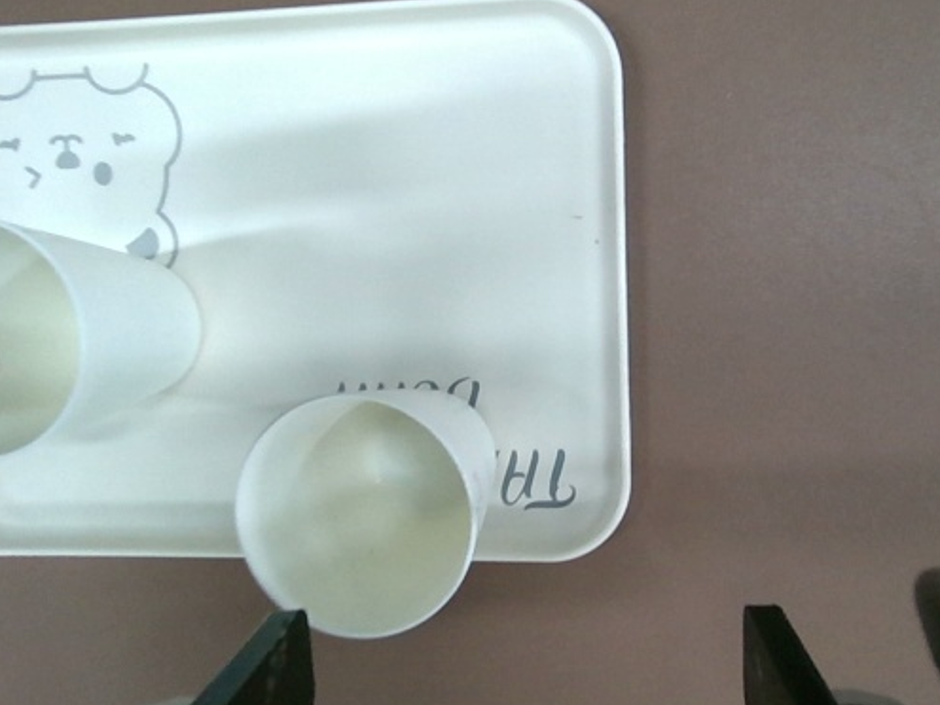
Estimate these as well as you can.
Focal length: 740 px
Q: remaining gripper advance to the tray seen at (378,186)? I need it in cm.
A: 14.5cm.
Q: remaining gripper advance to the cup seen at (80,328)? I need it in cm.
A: 7.4cm.
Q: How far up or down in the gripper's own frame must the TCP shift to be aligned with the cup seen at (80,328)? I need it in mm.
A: 59mm up.
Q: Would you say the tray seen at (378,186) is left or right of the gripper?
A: Left.
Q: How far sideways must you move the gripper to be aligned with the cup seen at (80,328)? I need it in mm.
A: 144mm to the left.
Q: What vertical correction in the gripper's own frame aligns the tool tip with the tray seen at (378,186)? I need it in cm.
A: 11.0cm up.
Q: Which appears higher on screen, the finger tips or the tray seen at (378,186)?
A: The tray seen at (378,186).
